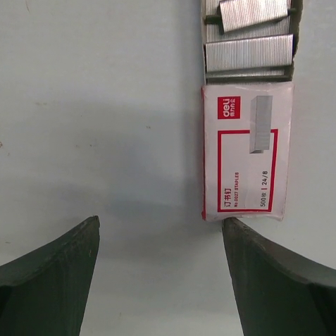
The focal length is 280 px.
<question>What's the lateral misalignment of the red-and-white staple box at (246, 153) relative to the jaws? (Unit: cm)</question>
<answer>4.0 centimetres to the right</answer>
